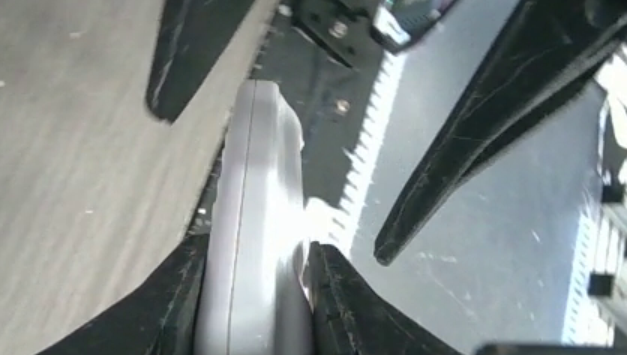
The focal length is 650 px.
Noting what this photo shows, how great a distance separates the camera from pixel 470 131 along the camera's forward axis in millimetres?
142

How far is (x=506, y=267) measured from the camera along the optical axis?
2.035 feet

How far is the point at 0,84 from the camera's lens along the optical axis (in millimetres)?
302

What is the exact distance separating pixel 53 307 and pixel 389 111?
297mm

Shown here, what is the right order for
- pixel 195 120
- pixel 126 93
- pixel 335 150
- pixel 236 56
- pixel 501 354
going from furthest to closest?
pixel 335 150 → pixel 236 56 → pixel 195 120 → pixel 126 93 → pixel 501 354

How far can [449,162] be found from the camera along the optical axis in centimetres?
14.6

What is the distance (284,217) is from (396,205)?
3.4 cm

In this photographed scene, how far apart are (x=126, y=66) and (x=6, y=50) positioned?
2.59 inches

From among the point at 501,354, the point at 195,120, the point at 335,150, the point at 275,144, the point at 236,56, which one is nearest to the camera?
the point at 501,354

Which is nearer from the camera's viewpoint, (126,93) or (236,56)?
(126,93)

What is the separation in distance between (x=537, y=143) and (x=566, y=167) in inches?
2.60

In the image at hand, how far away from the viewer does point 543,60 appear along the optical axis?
0.431 feet

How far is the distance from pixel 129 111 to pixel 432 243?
0.289m

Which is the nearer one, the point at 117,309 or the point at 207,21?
the point at 117,309

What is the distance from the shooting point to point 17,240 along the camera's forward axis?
303mm

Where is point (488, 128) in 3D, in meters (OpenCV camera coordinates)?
(0.037, -0.011, 0.140)

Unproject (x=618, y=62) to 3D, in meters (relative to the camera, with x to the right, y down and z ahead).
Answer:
(0.378, -0.144, 0.828)

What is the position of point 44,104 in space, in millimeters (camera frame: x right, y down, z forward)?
(-136, -37, 317)

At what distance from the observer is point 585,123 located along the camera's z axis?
0.765 meters

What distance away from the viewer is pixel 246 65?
41.5cm

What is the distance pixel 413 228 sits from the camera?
156 millimetres

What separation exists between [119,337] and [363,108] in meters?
0.415

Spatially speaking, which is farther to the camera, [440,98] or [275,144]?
[440,98]
